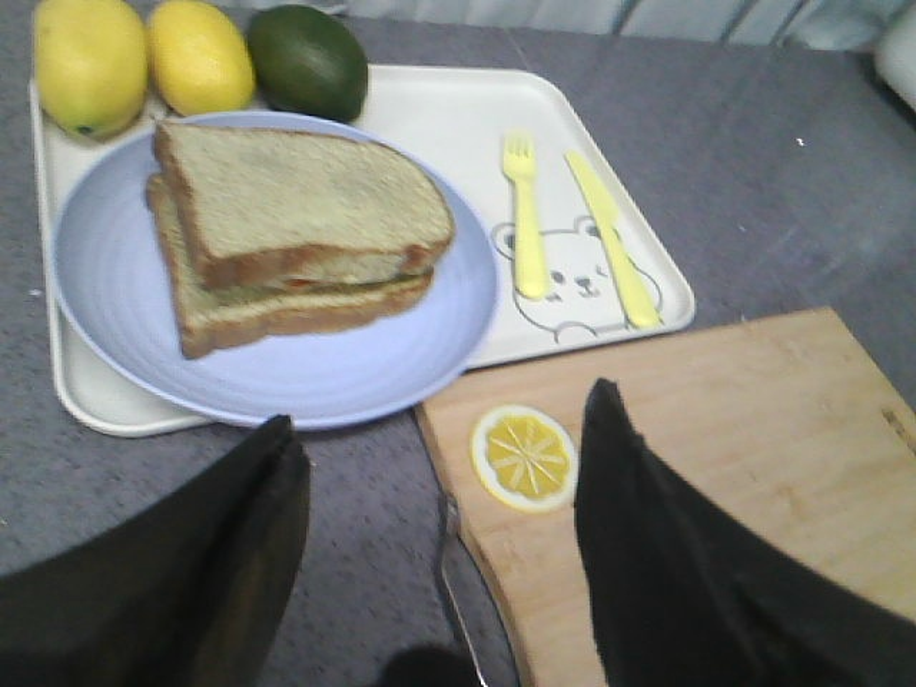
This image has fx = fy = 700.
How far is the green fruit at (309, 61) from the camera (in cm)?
42.6
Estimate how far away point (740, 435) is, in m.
0.409
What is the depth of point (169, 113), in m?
0.443
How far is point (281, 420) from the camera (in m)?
0.111
